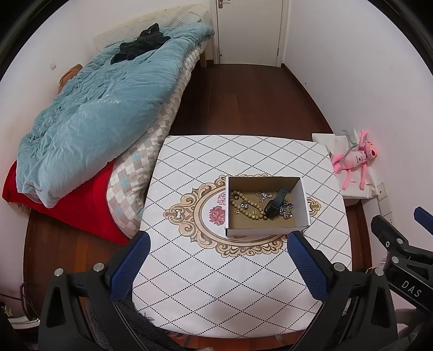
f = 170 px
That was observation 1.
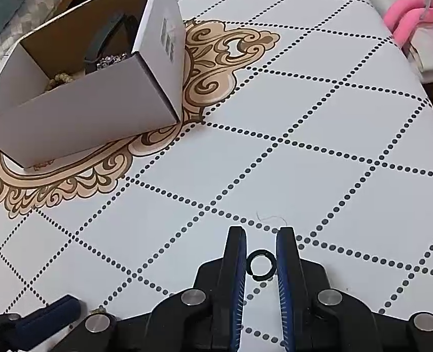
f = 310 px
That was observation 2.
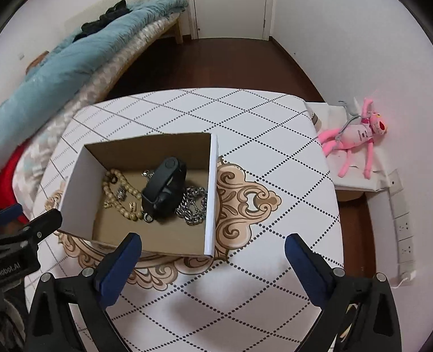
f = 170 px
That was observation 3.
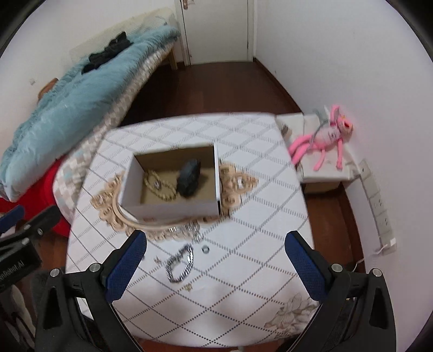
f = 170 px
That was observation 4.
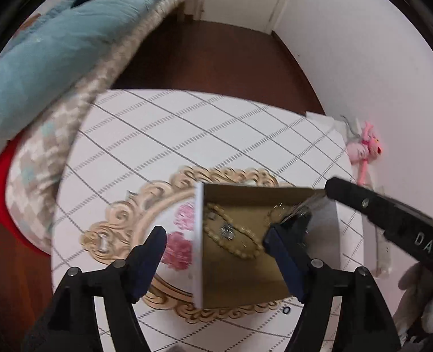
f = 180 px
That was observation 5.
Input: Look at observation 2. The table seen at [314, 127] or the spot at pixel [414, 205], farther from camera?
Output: It's the table seen at [314, 127].
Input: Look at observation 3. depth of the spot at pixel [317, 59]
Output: That's 83.9 cm.
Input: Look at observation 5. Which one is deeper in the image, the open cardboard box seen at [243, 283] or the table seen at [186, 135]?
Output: The table is more distant.
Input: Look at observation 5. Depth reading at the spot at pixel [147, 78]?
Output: Estimated at 89.0 cm.
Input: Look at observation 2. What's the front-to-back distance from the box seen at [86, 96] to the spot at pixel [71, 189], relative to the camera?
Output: Close to 4.1 cm.
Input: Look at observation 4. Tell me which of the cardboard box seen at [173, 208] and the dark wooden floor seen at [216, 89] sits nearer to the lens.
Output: the cardboard box
